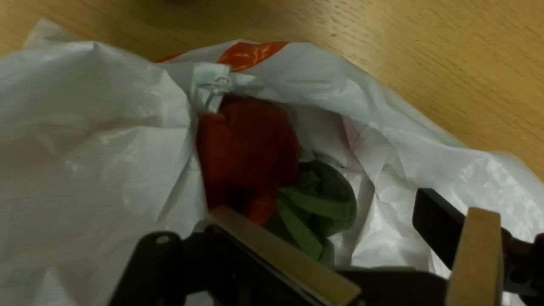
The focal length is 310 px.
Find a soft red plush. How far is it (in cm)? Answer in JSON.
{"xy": [248, 148], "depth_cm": 14.9}
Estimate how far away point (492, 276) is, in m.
0.081
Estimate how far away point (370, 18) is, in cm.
20.8
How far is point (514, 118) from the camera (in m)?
0.228
